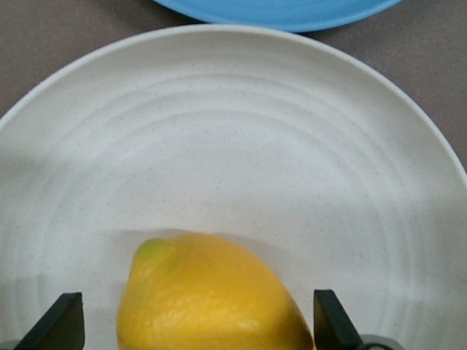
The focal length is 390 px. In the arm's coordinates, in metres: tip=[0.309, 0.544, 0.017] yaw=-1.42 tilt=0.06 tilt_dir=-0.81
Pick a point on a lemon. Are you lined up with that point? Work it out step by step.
Lemon: at (212, 325)
Spot straight below the gripper: (198, 298)
Gap right in the image ≈ 0.004 m
Gap up in the image ≈ 0.009 m (measured in the arm's xy plane; from this camera angle, the point appears below the landing spot)
Image right, in the arm's axes = (cos(yaw), sin(yaw)) = (cos(-1.42), sin(-1.42)) = (0.150, -0.989)
Image up, in the arm's axes = (-sin(yaw), cos(yaw)) = (0.989, 0.150)
Move = gap right × image right + gap up × image up = 0.004 × (0.150, -0.989) + 0.009 × (0.989, 0.150) = (0.010, -0.003) m
New position = tip + move = (0.309, 0.544) + (0.010, -0.003) = (0.319, 0.541) m
Distance to move = √(0.010² + (-0.003)²) = 0.010 m
Lined up (within 0.02 m)? 0.010 < 0.02, so yes
